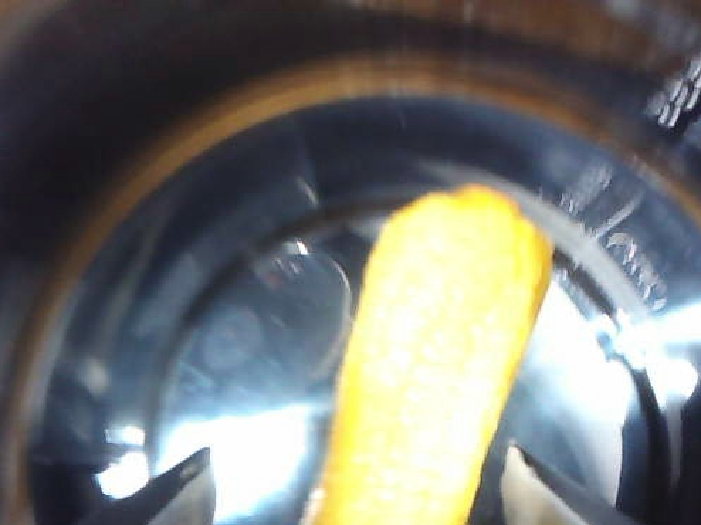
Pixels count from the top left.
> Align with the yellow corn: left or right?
That's right.
